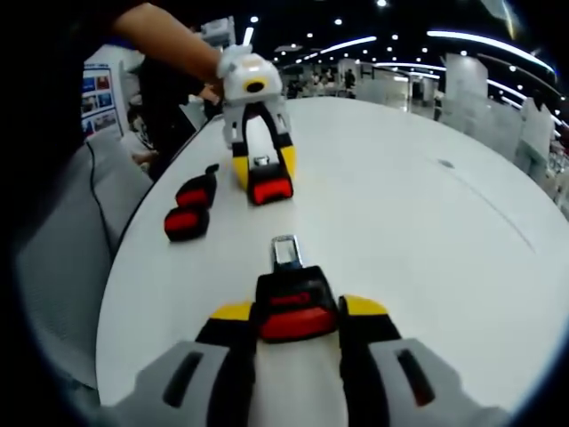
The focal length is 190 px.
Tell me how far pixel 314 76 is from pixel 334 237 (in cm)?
614.8

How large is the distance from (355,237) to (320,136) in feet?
1.101

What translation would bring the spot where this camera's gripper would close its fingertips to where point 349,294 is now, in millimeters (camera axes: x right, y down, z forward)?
(42, -2, 7)

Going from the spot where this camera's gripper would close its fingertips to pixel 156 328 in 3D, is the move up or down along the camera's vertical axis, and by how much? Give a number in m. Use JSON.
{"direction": "down", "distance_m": 0.036}

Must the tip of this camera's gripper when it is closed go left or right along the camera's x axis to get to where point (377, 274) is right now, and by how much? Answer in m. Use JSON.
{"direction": "right", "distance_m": 0.070}

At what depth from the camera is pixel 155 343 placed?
9.9cm

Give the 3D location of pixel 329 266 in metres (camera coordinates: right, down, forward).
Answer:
(0.033, 0.042, 0.155)

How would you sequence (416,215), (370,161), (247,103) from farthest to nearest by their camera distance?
1. (370,161)
2. (247,103)
3. (416,215)

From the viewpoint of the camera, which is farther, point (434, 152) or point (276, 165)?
point (434, 152)

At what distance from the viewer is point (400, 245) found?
16.1cm

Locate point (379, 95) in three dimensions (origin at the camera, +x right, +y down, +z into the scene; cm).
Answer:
(86.8, -119.7, 140.0)

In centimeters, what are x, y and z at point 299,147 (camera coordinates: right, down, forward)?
(1.8, -15.1, 38.2)

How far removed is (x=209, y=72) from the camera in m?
0.209

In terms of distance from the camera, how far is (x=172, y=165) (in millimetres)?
433

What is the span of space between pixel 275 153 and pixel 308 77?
231.97 inches

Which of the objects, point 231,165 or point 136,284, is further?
point 231,165

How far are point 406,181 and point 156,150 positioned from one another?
4.680 ft

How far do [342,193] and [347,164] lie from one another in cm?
9.3

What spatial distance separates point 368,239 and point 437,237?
88mm

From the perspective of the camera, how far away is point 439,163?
293 millimetres

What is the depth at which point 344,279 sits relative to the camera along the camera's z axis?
0.469 feet

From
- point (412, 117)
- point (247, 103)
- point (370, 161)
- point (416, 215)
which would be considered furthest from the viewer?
point (412, 117)

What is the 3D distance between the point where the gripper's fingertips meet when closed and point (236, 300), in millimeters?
49

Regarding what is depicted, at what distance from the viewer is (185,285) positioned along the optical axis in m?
0.149

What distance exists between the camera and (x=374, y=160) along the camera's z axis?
0.305 meters

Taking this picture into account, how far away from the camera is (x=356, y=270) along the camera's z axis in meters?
0.148

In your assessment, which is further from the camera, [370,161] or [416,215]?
[370,161]
